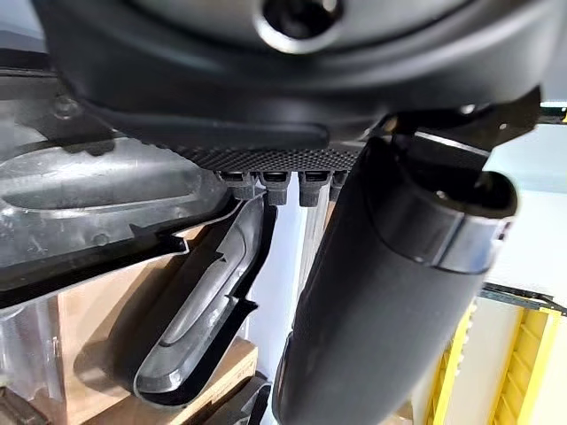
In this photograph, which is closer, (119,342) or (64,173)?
(64,173)

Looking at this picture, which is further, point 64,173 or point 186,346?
point 186,346

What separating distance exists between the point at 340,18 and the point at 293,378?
3.74 inches

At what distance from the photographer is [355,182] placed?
64 millimetres

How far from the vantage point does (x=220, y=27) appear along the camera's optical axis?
39 mm

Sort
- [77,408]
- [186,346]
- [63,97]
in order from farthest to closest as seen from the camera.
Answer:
[186,346] → [77,408] → [63,97]

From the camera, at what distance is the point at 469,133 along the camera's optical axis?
0.053 m

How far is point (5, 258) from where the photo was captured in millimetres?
164

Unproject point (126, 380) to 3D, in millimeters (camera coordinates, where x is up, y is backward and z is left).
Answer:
(-140, -239, 152)

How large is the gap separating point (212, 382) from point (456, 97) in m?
0.375

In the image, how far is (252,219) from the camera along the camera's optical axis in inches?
14.27

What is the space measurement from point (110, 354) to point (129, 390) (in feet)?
0.120

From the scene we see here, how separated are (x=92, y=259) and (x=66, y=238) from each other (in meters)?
0.022

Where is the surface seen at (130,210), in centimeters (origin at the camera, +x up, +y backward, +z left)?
(1.1, -22.2, 13.8)

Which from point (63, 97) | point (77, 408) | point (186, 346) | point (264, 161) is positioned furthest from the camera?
point (186, 346)

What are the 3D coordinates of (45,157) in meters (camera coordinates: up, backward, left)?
(0.042, -0.171, 0.161)

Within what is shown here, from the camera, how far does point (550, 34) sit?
0.039 m

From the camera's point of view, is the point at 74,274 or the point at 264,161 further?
the point at 74,274

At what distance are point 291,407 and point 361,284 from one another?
0.199 ft

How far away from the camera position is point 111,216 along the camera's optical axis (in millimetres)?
210

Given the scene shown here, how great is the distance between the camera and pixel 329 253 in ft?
0.235

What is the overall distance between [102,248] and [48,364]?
110 millimetres

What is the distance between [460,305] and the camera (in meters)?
0.062
